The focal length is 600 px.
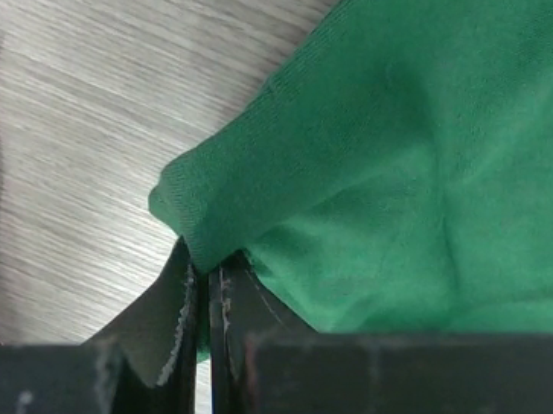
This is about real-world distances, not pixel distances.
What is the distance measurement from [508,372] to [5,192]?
0.220 m

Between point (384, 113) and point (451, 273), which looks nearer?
point (384, 113)

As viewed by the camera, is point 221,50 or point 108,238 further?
point 108,238

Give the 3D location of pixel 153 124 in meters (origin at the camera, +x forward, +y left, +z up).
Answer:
(0.195, 0.041, 0.028)

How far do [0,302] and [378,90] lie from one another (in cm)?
19.3

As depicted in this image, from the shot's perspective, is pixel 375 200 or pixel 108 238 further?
pixel 108 238

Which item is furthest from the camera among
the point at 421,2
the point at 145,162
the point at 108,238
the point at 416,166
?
the point at 108,238

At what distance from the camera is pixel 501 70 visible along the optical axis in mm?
169

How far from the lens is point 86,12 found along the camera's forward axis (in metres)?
0.173

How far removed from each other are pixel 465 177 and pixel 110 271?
0.140 meters

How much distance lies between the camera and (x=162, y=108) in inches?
7.53

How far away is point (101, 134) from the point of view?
20.0cm

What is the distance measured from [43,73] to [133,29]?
0.120 ft

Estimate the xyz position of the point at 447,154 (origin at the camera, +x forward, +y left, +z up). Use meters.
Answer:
(0.184, -0.051, 0.016)

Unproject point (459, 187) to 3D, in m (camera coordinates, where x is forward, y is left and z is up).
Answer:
(0.192, -0.057, 0.006)

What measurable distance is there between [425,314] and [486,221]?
43 millimetres

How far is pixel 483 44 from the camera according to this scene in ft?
0.540

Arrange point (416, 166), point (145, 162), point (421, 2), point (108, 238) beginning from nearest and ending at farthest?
point (421, 2), point (416, 166), point (145, 162), point (108, 238)

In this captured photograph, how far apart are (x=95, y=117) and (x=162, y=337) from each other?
130 mm

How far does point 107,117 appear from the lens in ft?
0.642

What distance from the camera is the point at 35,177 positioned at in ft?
0.703

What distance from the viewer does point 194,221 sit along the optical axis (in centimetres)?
13.7

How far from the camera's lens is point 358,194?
0.599 feet
